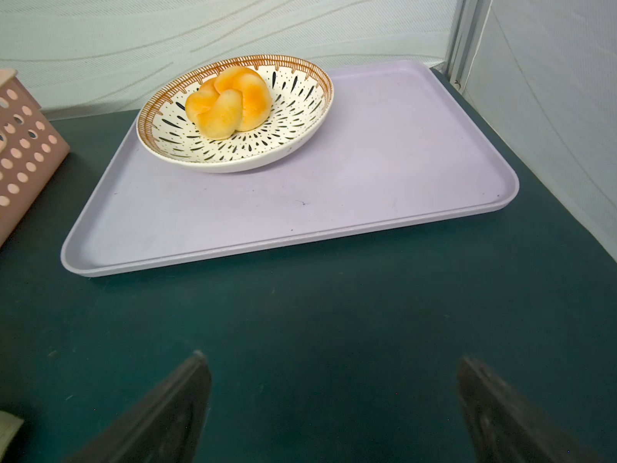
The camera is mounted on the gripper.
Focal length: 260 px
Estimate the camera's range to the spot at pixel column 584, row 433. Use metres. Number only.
0.13
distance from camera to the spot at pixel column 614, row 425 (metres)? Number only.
0.13
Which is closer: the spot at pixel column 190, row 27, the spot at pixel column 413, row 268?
spot at pixel column 413, row 268
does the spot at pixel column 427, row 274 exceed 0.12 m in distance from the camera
Yes.
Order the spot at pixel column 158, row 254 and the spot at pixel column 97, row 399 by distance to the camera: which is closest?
spot at pixel column 97, row 399
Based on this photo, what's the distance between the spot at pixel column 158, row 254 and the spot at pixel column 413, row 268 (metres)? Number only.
0.21
